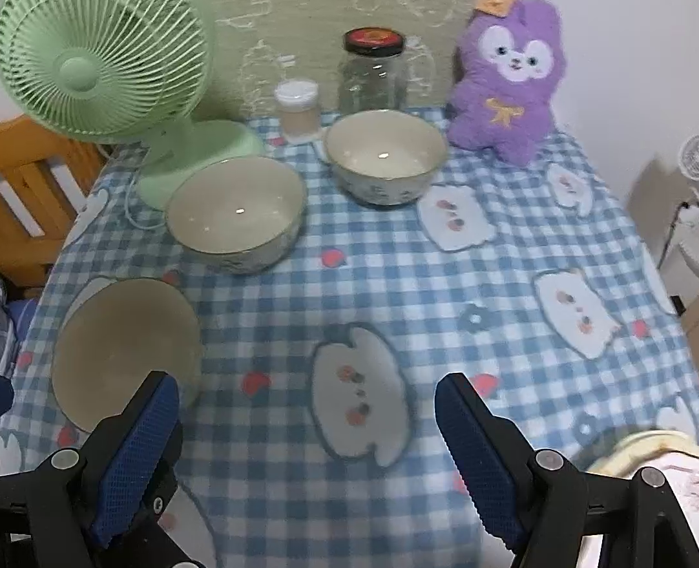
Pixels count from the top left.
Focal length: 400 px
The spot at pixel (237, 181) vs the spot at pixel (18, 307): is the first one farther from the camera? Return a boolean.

false

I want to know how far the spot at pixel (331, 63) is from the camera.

47.0 centimetres

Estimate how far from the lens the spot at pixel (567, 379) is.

30.1 centimetres

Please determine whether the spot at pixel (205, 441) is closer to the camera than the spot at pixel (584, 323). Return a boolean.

true

